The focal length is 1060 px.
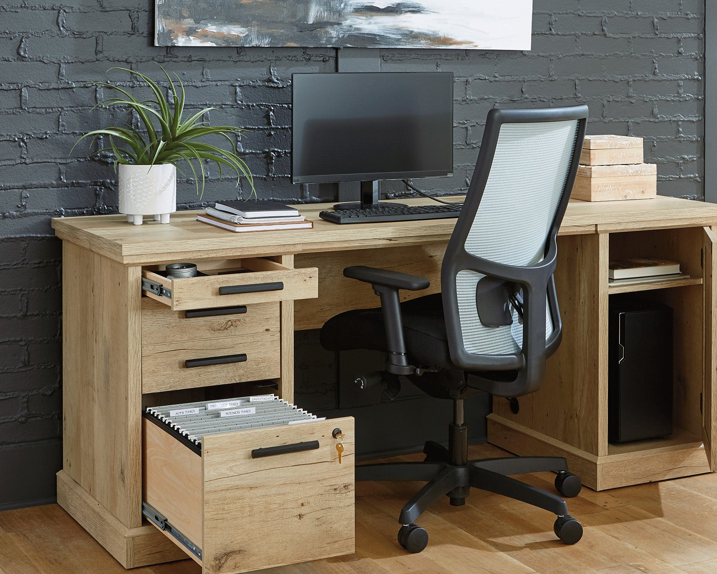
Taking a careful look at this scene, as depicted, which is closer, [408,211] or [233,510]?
[233,510]

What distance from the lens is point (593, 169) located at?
325 centimetres

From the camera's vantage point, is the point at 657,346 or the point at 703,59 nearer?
the point at 657,346

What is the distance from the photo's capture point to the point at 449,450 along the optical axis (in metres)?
2.89

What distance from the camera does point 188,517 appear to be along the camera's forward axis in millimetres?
2310

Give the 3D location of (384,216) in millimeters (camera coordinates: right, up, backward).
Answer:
(69, 190, -2844)

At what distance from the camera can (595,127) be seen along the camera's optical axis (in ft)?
12.0

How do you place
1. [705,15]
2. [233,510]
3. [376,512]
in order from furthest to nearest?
[705,15], [376,512], [233,510]

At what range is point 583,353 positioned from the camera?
10.2 ft

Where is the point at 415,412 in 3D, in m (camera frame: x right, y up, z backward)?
(0.19, -0.41, -3.45)

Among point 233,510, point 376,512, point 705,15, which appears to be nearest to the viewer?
point 233,510

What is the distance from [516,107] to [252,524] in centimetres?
183

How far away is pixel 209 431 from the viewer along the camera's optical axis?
2.35 metres

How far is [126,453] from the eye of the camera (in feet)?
8.37

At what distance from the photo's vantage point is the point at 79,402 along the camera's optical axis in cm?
286

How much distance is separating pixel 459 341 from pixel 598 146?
3.48 ft

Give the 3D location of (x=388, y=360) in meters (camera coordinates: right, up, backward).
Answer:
(0.08, -0.18, -2.63)

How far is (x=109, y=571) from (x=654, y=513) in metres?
1.45

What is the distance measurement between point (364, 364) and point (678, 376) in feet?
3.26

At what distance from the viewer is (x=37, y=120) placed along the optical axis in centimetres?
288

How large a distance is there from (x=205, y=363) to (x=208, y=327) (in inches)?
3.5

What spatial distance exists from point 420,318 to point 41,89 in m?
1.20
